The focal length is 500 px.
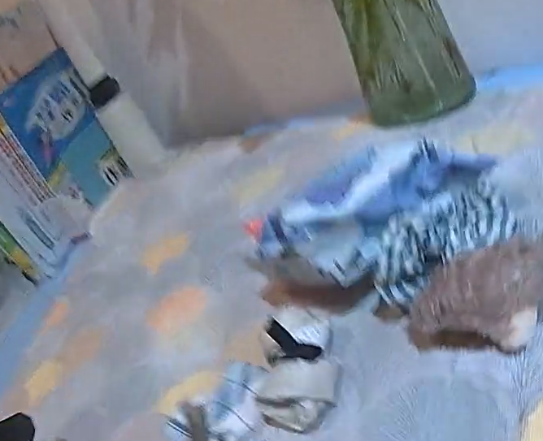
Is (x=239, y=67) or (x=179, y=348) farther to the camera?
(x=239, y=67)

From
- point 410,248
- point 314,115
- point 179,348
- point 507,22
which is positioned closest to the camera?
point 410,248

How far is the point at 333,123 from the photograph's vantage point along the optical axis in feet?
1.467

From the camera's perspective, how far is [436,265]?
0.190 m

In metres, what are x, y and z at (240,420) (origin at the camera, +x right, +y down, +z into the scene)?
(-0.017, 0.087, 0.212)

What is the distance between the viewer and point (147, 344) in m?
0.315

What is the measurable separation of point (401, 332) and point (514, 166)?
128 millimetres

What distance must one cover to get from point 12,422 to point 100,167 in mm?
407

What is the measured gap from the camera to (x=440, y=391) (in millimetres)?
178

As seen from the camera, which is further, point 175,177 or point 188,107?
point 188,107

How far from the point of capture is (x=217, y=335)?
0.282 m

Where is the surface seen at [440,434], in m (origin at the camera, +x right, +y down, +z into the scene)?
(0.060, 0.078, 0.163)

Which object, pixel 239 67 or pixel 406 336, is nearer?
pixel 406 336

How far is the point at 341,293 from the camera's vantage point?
0.254 m

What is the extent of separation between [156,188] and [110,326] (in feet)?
0.567

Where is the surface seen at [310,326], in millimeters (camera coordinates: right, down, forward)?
(16, 46, 214)

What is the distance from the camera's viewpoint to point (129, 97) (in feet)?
1.804

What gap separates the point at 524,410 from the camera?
0.497ft

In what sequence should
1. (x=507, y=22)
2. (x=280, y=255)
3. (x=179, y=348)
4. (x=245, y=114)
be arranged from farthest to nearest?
(x=245, y=114) → (x=507, y=22) → (x=179, y=348) → (x=280, y=255)

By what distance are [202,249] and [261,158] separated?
4.56 inches

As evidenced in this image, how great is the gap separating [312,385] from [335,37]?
0.359 m

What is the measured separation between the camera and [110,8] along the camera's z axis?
0.537m

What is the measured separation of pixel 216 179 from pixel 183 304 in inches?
6.41
